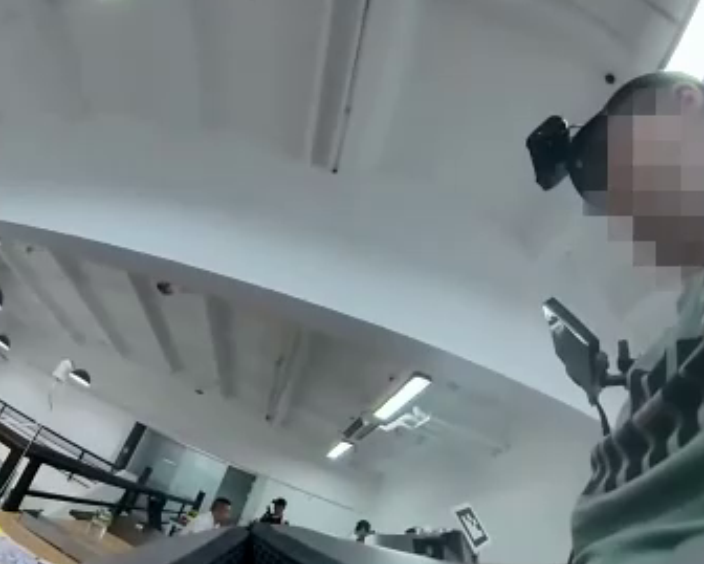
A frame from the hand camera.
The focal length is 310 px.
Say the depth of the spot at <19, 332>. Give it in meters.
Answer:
5.107 m.
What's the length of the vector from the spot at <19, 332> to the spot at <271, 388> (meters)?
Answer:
6.874 m.
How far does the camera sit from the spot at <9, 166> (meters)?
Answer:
1.926 m.
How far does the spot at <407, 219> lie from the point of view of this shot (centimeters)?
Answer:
223.6 cm.
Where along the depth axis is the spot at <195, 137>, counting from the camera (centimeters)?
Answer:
247.7 cm.
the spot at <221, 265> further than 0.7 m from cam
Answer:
Yes.
